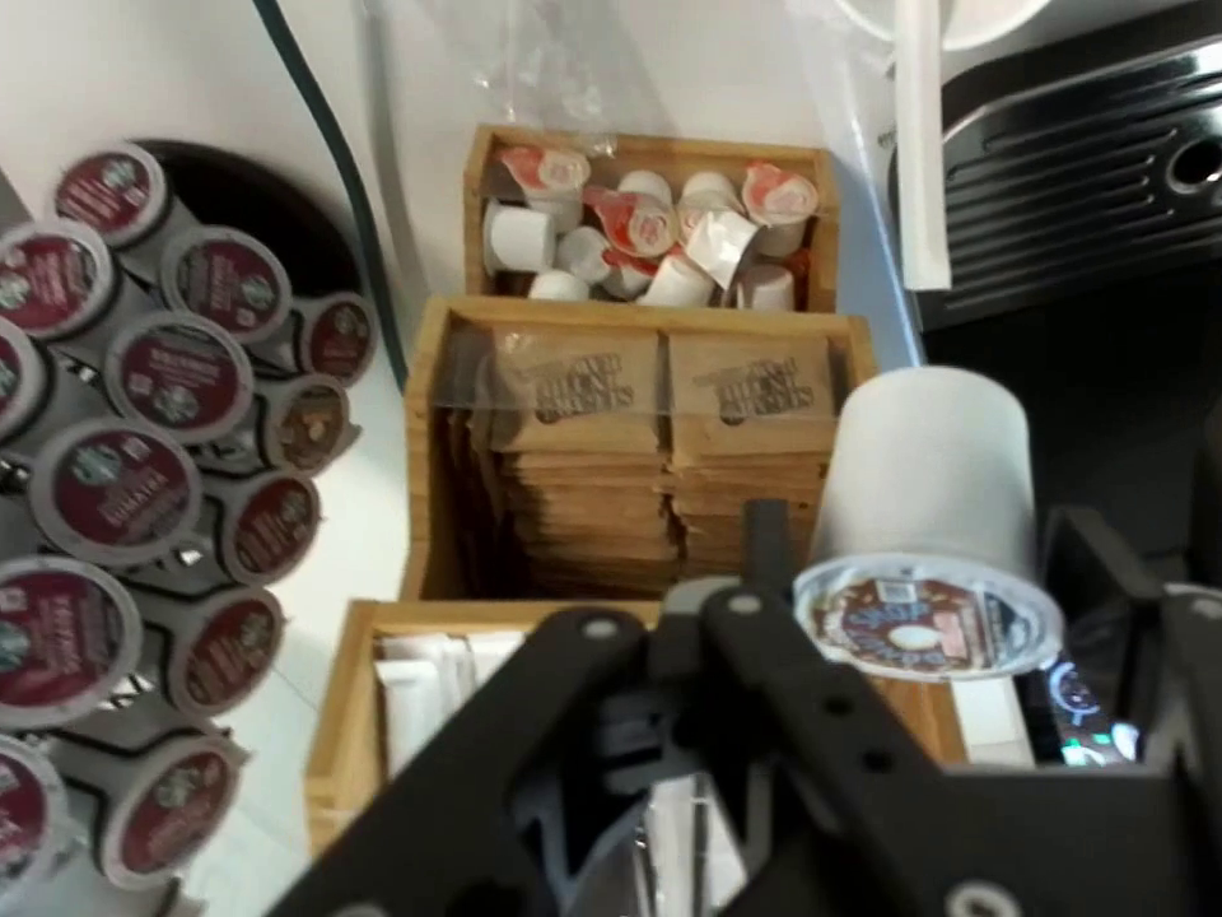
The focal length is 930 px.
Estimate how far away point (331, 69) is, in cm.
41.5
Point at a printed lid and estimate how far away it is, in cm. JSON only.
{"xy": [41, 619], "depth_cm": 27.7}
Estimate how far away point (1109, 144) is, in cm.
41.9
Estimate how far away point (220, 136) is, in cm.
43.1
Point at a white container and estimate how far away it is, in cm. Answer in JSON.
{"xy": [113, 488], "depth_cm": 31.4}
